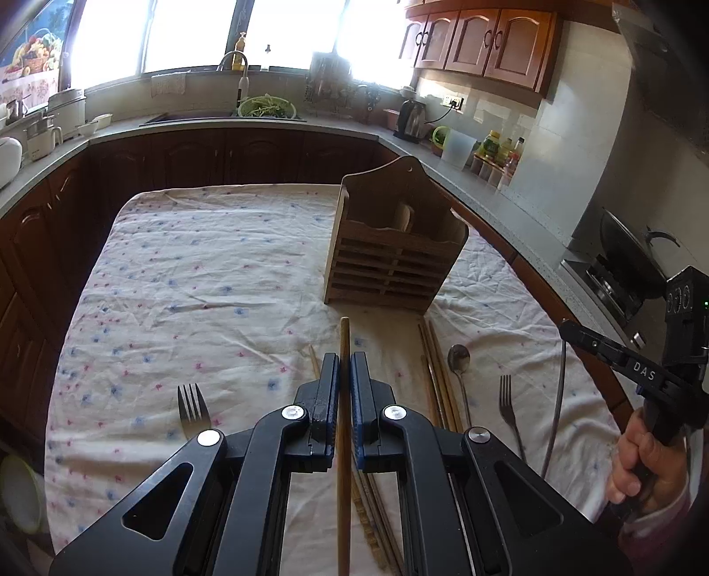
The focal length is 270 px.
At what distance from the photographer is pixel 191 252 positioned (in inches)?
14.14

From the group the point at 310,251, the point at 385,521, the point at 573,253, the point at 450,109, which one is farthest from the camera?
the point at 450,109

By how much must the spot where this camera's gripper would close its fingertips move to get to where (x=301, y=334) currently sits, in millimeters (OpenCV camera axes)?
(-43, 14, 170)

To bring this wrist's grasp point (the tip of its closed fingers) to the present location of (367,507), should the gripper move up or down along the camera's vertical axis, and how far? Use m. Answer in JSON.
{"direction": "down", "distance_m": 0.146}

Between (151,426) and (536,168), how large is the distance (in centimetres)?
119.7

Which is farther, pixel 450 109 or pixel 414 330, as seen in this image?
pixel 450 109

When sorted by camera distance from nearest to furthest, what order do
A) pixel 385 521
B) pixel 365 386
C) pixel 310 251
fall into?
pixel 365 386 → pixel 385 521 → pixel 310 251

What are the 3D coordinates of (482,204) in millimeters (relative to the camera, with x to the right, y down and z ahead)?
(405, -249, 684)

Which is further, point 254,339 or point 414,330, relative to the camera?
point 414,330

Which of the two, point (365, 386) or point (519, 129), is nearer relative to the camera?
point (365, 386)

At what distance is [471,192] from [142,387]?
0.904 metres

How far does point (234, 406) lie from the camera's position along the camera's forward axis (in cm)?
22.0

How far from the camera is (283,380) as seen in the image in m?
0.253

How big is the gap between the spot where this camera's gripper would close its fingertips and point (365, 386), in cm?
4.4

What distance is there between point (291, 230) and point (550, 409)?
1.629ft

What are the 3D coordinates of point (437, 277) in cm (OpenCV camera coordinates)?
(11.9, -1.7, 32.3)

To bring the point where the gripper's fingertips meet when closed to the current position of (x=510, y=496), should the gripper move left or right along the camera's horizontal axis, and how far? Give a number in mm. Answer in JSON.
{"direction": "right", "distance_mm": 42}

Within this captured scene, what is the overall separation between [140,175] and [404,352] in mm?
1332

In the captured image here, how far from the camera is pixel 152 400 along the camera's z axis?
0.645ft

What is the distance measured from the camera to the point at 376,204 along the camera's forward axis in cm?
31.8

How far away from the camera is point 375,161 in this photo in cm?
122.1

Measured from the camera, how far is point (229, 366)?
248mm

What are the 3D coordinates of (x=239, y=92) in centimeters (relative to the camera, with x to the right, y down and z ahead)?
(-56.4, -110.7, 115.6)

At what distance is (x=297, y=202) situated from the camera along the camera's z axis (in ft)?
1.692

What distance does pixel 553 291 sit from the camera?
0.482 metres

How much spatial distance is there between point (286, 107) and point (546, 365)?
1513 millimetres

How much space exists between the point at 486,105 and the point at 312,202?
4.387 feet
